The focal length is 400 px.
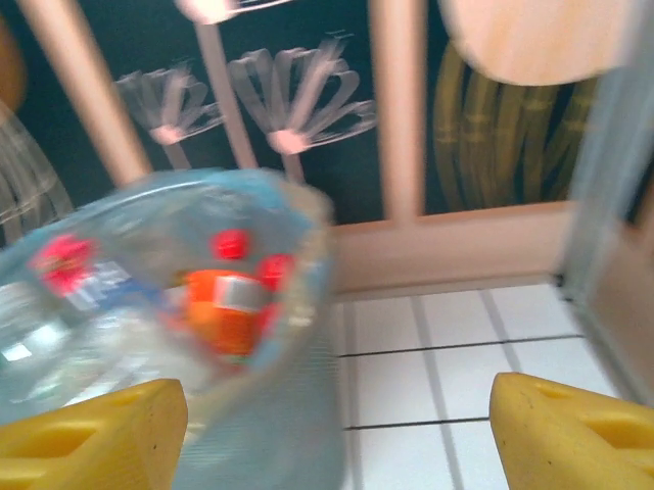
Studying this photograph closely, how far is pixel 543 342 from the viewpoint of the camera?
510mm

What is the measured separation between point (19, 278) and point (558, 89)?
56.0 centimetres

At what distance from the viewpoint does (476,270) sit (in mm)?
615

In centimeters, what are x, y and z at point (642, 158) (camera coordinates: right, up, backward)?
(36.0, 10.3, -45.5)

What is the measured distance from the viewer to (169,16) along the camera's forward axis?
0.412 m

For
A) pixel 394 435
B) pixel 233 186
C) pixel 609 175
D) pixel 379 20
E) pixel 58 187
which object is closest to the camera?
pixel 233 186

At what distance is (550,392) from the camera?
0.079 metres

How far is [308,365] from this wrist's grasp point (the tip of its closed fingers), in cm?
15.9

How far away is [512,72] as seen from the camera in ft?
1.460

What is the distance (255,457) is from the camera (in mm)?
241

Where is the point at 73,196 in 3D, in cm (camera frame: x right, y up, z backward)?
(-34.7, 7.2, -54.8)

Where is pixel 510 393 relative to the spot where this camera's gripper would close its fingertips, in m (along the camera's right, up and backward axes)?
(0.036, 0.005, 0.010)

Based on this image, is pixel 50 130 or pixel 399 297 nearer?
pixel 50 130

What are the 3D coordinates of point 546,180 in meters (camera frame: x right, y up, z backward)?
(0.289, 0.091, -0.527)

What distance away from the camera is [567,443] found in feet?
0.210

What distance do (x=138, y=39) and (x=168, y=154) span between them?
0.437 ft

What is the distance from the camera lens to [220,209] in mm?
369

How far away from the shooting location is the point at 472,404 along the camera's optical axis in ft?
1.508

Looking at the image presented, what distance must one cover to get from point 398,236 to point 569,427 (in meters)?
0.526

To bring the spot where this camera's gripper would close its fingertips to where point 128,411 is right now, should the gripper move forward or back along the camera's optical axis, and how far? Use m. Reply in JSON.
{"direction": "back", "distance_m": 0.020}

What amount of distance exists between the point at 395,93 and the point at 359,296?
0.305m

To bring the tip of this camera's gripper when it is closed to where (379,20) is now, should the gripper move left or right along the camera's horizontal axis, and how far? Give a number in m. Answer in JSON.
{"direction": "right", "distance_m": 0.053}

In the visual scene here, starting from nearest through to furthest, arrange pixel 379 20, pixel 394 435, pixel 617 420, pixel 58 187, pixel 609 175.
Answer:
1. pixel 617 420
2. pixel 379 20
3. pixel 394 435
4. pixel 609 175
5. pixel 58 187

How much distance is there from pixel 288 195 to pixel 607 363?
0.438m

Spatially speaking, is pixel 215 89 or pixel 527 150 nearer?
pixel 215 89

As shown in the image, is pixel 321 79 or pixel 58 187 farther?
pixel 58 187

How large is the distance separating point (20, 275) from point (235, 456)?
0.739 ft
